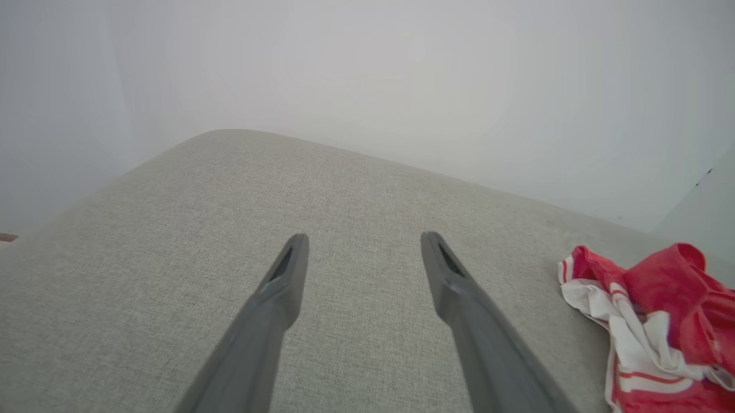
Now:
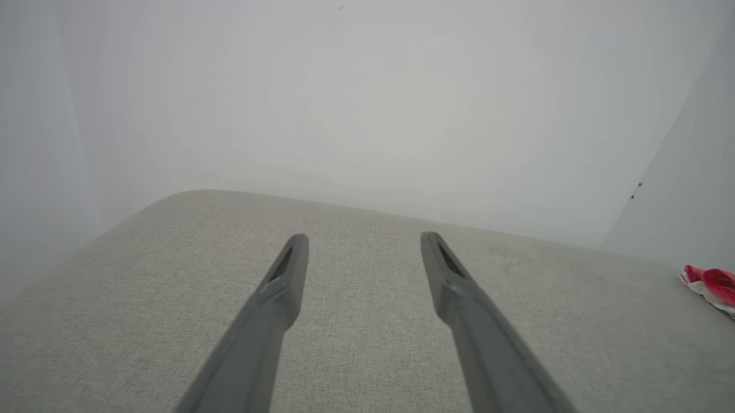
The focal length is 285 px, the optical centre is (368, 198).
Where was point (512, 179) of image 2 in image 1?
[571, 148]
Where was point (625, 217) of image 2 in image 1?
[686, 203]
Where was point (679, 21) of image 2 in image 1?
out of view
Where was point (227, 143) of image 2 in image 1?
[266, 81]
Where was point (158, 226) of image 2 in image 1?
[199, 160]
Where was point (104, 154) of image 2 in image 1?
[141, 85]
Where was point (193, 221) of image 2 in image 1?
[234, 158]
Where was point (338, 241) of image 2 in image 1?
[385, 194]
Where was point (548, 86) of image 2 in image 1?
[635, 42]
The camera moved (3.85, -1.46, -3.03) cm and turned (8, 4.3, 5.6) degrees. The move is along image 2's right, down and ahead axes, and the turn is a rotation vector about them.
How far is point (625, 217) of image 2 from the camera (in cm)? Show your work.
Match in image 1: (686, 203)
Lens distortion: too large to triangulate
Depth by eye ≈ 74.6 cm
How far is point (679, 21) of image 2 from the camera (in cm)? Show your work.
Match in image 1: out of view, so can't triangulate
Depth by eye ≈ 53.4 cm
